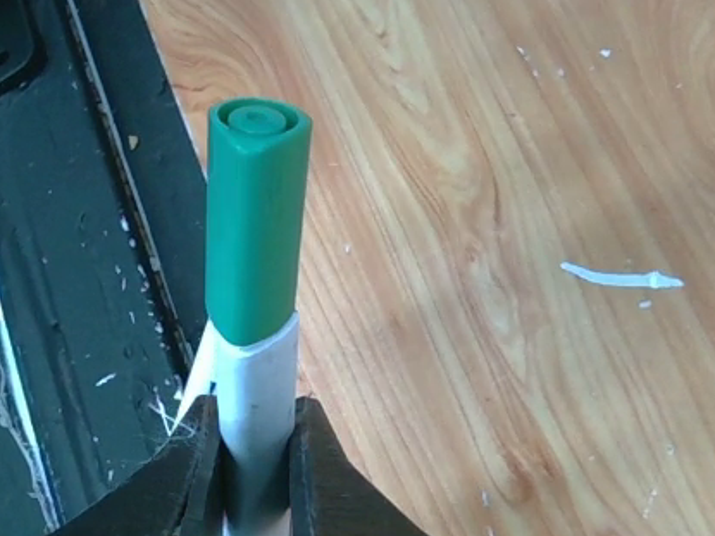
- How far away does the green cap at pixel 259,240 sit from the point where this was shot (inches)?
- around 3.5 in
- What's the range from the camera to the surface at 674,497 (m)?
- around 0.209 m
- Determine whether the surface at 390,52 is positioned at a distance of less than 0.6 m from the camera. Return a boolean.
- true
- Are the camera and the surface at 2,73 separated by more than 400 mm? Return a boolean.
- false
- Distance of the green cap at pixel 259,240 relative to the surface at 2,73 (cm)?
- around 27.0 cm
